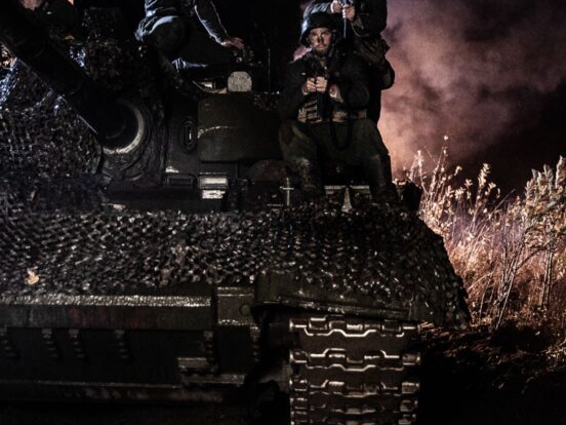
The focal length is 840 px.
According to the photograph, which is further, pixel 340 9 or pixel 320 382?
pixel 340 9

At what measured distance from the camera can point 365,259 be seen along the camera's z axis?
405 centimetres

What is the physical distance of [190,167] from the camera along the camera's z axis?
17.4 feet

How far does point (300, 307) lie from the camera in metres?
3.99

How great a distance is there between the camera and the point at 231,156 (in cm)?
526

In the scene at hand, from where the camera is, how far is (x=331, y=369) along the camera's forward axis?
407 centimetres

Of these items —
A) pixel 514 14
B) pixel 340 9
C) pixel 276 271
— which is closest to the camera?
pixel 276 271

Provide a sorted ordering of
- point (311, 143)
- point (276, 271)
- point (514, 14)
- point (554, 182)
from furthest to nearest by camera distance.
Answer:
1. point (514, 14)
2. point (554, 182)
3. point (311, 143)
4. point (276, 271)

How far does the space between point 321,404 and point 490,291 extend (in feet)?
16.1

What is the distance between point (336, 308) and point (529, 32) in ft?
38.6

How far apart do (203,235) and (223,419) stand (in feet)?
5.86

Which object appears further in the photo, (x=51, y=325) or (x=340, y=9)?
(x=340, y=9)

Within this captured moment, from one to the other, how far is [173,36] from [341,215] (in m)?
3.18

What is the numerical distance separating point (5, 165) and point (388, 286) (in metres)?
2.66

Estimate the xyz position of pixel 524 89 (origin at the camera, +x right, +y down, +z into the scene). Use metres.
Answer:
(4.13, -2.12, 14.96)

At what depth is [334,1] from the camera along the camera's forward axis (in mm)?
6193

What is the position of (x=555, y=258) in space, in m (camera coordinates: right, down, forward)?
(2.54, 0.42, 8.29)

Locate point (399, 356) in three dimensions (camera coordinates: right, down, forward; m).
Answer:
(0.53, 0.66, 4.02)

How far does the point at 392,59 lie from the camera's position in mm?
14400

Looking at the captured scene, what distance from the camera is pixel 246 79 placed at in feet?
18.2

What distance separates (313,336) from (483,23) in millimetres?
11484

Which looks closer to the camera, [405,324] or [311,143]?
[405,324]

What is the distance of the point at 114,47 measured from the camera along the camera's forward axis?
520 centimetres
